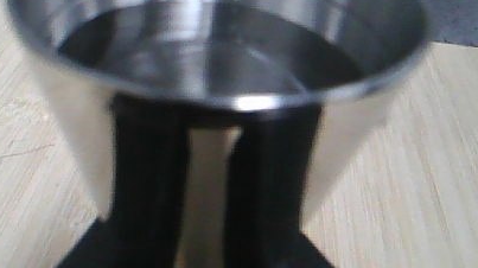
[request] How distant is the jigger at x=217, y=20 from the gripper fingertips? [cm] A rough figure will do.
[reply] roughly 5 centimeters
